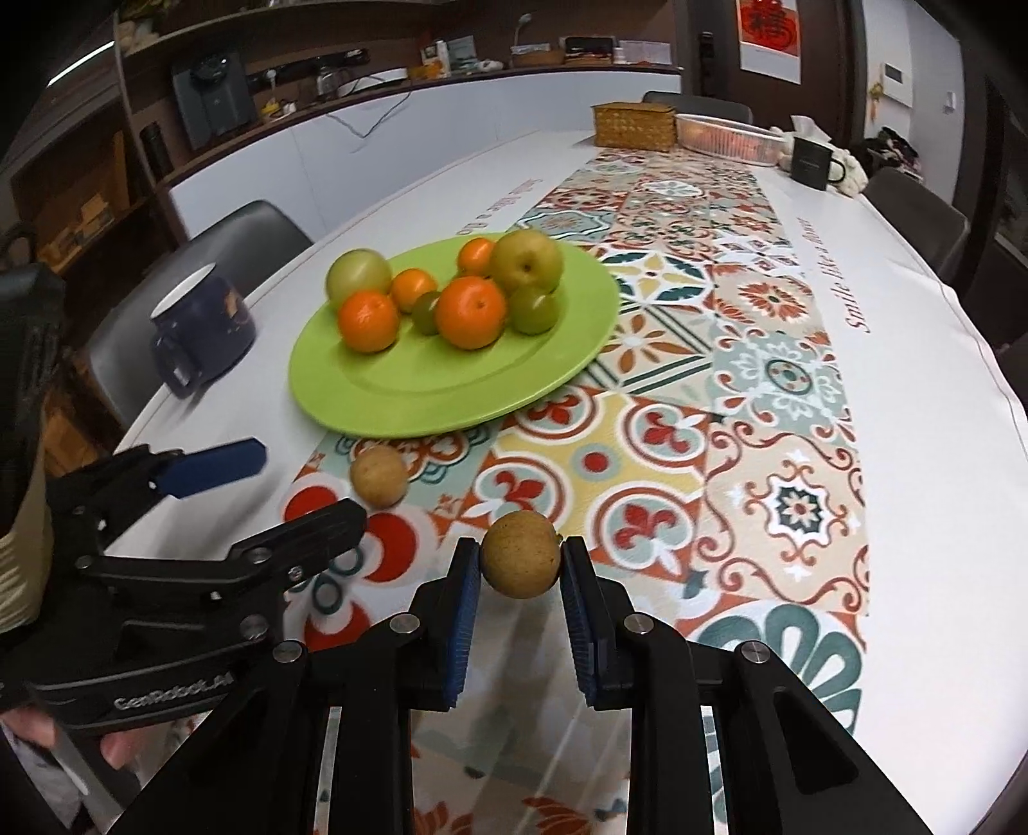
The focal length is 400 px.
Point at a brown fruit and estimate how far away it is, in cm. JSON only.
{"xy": [519, 554], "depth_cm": 10.7}
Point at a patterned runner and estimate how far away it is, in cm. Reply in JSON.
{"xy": [759, 399], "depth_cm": 18.6}
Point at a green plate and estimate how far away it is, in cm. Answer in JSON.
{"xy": [450, 392], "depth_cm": 19.7}
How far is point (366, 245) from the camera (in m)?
0.396
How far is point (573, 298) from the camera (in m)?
0.234
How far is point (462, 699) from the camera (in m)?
0.120
